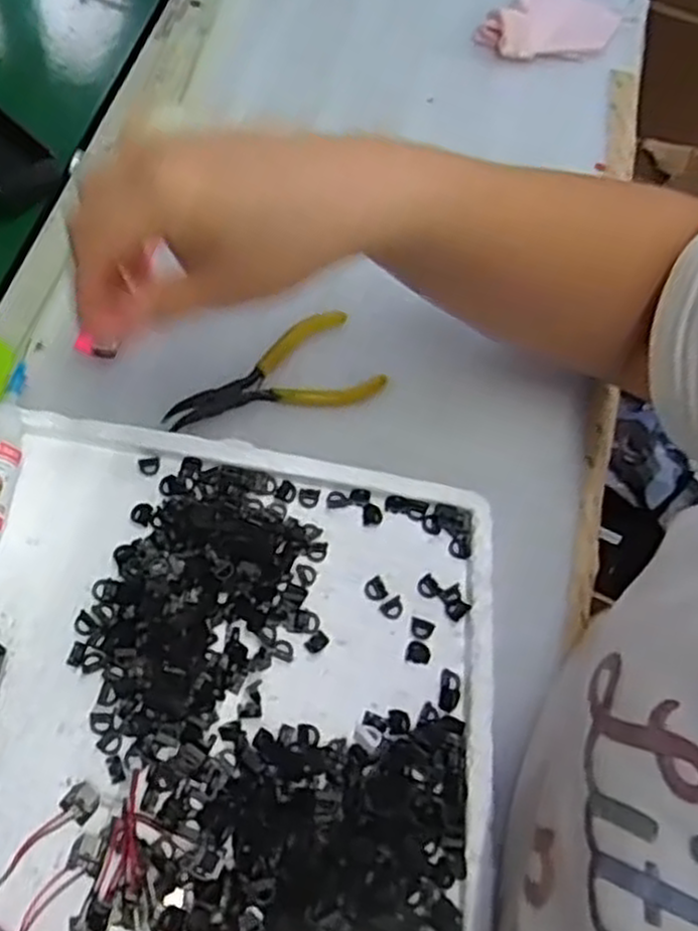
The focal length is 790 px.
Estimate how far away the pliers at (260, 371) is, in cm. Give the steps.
Opposite edges: (165, 414), (388, 382)
True size across the view ≈ 12.2 cm
Size in pixels = √((388 - 165)² + (414 - 382)²) = 225 px
Distance = focal length · true size / size in pixels = 790 · 12.2 / 225 = 42.8 cm
